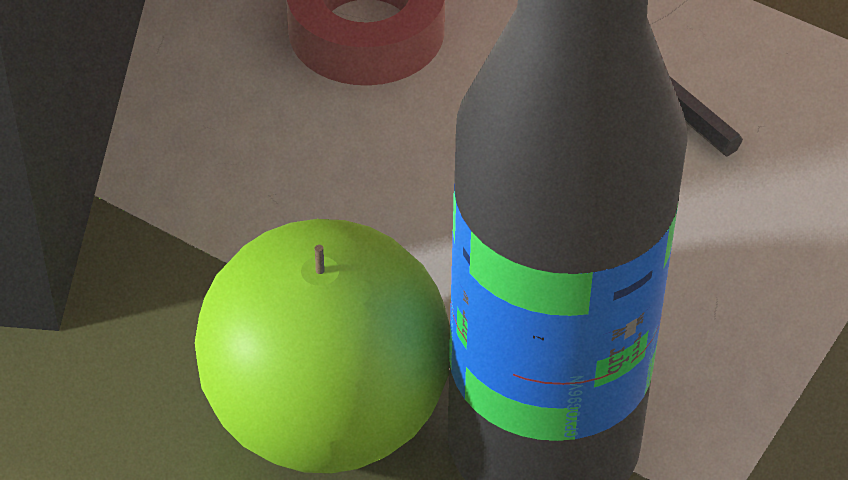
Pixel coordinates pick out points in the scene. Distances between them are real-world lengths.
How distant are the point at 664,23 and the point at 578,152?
26.4 centimetres

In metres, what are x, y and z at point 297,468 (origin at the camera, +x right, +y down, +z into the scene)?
(-0.037, 0.067, 0.613)

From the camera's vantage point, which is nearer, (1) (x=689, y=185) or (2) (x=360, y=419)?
(2) (x=360, y=419)

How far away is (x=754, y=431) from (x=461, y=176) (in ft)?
0.53

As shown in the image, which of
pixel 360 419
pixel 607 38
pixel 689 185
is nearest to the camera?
pixel 607 38

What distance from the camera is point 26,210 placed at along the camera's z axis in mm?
627

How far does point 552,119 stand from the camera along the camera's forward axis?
0.51 metres

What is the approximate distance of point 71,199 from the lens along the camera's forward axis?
0.68 metres

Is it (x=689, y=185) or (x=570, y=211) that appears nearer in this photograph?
(x=570, y=211)

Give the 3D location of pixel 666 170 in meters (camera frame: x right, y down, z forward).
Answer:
(0.061, -0.018, 0.529)

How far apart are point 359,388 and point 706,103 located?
210 mm

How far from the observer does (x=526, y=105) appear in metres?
0.51

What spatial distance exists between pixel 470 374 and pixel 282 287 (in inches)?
2.32

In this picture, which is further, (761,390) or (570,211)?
(761,390)

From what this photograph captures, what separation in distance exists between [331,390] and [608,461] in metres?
0.09

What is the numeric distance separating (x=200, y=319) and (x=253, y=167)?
114 millimetres

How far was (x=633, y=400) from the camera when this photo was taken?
0.60 meters

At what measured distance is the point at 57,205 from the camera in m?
0.66

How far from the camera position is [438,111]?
2.416 ft

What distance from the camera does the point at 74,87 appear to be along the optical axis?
0.67 metres

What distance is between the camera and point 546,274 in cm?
54.1

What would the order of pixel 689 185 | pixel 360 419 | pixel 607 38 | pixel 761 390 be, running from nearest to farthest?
pixel 607 38, pixel 360 419, pixel 761 390, pixel 689 185

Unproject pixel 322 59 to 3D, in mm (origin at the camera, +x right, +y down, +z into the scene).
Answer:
(-36, -64, 741)
